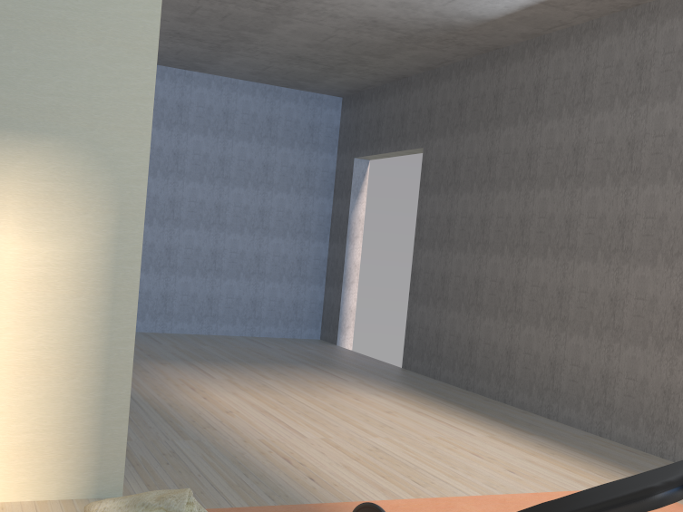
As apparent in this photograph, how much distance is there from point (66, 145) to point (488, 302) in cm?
415

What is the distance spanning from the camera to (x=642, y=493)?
57.8 inches

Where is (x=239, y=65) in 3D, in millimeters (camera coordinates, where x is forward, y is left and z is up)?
(7995, 1005, 1876)

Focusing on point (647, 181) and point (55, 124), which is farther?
point (647, 181)

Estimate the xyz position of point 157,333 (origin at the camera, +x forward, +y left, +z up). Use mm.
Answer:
(8388, 1941, -812)

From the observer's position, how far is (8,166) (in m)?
2.87

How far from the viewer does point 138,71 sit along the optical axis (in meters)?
3.05

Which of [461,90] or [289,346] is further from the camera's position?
[289,346]

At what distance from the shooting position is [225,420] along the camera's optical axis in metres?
4.60

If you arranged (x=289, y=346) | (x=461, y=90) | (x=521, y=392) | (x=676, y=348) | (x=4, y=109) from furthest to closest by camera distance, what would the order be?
(x=289, y=346)
(x=461, y=90)
(x=521, y=392)
(x=676, y=348)
(x=4, y=109)

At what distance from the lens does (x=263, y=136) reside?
28.9ft

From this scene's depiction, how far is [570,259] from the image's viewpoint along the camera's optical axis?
561 centimetres

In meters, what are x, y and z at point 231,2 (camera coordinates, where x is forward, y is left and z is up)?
(5.91, 0.80, 1.84)

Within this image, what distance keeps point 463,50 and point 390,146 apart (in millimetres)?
1578

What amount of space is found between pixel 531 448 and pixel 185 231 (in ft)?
16.1

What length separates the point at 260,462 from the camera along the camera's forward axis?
3.79 m

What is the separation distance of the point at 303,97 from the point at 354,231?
1.60 m

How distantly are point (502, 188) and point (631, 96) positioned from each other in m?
1.37

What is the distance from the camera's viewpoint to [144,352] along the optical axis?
274 inches

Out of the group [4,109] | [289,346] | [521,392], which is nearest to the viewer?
[4,109]

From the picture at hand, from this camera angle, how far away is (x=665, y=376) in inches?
188

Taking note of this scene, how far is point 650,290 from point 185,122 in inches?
205

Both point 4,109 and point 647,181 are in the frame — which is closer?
point 4,109
